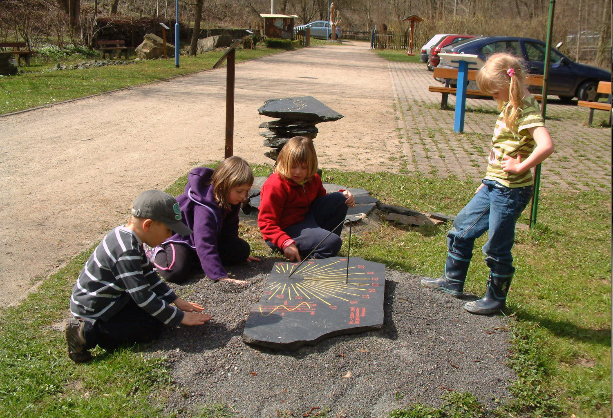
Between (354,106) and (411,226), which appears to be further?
(354,106)

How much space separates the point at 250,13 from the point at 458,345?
5296 centimetres

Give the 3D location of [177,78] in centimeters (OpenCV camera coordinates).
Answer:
(-390, -395, 1575)

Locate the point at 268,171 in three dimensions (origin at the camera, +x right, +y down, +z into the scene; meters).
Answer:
(-0.47, -0.46, 6.47)

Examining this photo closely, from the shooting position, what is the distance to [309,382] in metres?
2.55

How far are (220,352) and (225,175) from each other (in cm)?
124

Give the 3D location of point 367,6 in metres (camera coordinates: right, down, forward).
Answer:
(7.11, -23.75, 61.03)

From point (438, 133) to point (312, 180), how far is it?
6202mm

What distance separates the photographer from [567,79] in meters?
14.0

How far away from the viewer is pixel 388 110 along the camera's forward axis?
12094 millimetres

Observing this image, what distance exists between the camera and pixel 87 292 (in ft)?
8.95

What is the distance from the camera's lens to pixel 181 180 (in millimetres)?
6070

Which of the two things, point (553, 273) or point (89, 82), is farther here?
point (89, 82)

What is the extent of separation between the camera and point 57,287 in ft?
11.9

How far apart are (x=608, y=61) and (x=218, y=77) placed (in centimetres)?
1160

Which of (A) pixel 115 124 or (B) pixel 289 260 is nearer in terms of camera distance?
(B) pixel 289 260

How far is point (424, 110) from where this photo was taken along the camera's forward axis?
12.4m

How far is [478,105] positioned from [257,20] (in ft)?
99.4

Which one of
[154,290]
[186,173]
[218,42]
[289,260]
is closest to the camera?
[154,290]

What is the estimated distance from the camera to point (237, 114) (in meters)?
10.5

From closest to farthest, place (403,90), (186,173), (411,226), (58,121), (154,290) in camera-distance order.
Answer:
(154,290) < (411,226) < (186,173) < (58,121) < (403,90)

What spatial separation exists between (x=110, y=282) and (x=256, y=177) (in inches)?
127

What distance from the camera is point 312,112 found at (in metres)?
4.95
